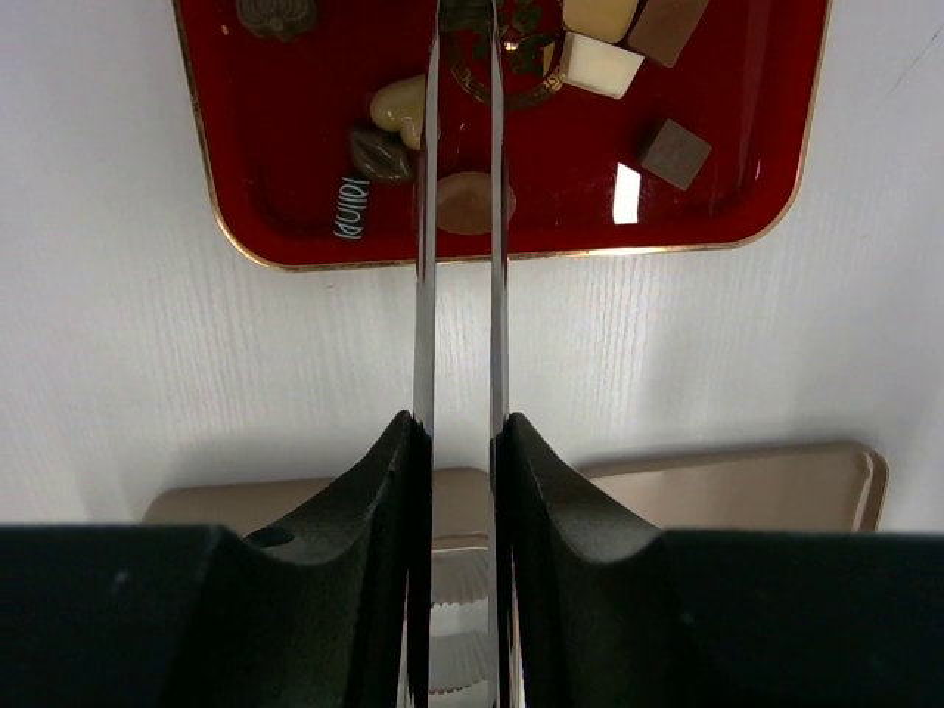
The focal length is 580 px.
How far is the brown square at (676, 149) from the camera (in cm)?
22.3
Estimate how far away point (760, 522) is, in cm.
33.4
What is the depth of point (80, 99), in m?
0.224
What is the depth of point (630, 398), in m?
0.296
